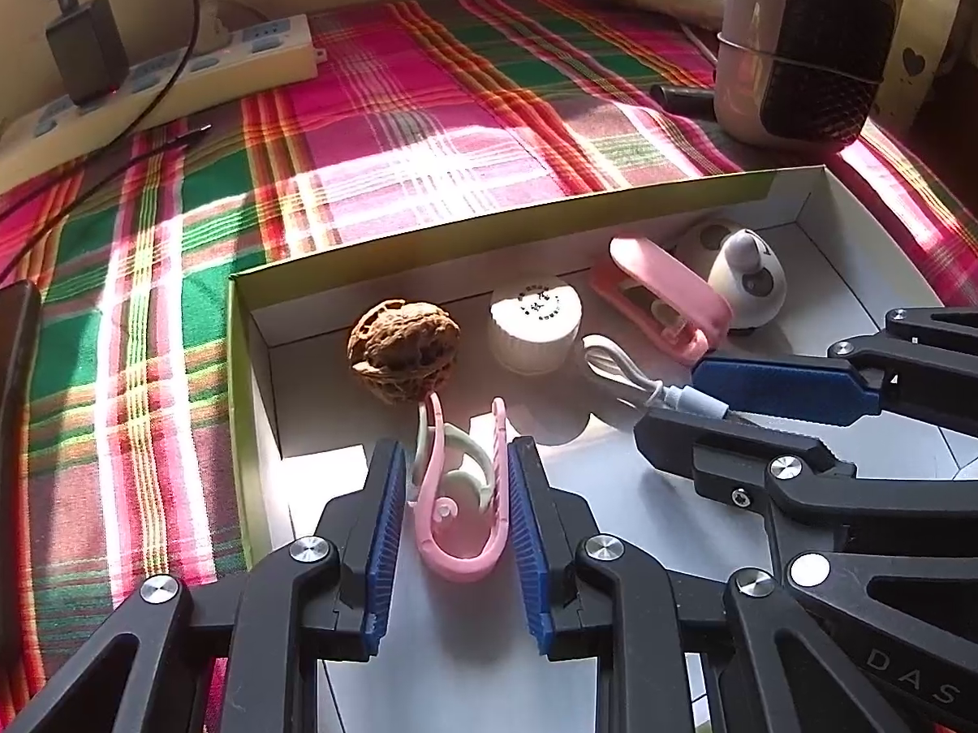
Planning a pinch grasp: is the walnut at (x=402, y=347) narrower than the 64 mm finger gap? Yep.
Give me the depth of the walnut at (x=402, y=347). (Unit: millimeters) No need to be exact. 128 mm.
Distance between the white power strip at (x=271, y=53) and the walnut at (x=402, y=347) please
(Unit: millimeters) No need to be exact. 236 mm.
